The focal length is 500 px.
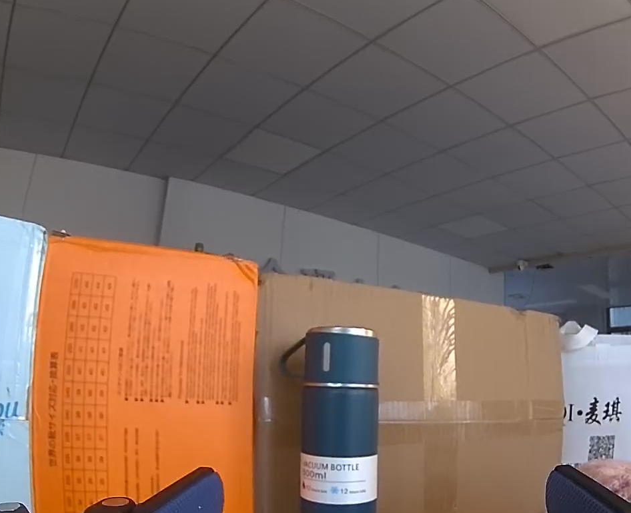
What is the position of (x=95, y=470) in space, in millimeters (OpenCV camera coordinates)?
(-179, 157, 338)

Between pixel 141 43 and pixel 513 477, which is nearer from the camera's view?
pixel 513 477

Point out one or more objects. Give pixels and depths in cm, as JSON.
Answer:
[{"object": "brown cardboard box", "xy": [451, 411], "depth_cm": 50.6}, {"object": "blue vacuum bottle", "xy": [337, 451], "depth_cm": 37.1}, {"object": "orange box", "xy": [139, 384], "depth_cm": 38.7}]

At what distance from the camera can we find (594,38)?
2099 millimetres

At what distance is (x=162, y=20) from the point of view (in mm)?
2353

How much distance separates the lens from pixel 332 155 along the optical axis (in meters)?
3.820

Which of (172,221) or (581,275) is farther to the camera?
(581,275)

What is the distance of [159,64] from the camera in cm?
274.6

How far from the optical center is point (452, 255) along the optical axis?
5.883 metres

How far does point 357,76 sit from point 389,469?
8.792 feet

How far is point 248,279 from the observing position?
17.91 inches

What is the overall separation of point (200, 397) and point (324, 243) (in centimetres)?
460.8

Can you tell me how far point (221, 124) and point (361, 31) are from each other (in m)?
1.381

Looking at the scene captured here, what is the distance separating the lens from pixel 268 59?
2.716m

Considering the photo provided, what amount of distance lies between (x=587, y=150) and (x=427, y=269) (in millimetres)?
2711

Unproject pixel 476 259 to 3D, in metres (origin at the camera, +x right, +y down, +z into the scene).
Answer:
(1.980, 0.002, 5.945)

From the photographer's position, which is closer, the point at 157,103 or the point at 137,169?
the point at 157,103

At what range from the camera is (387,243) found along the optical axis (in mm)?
5427
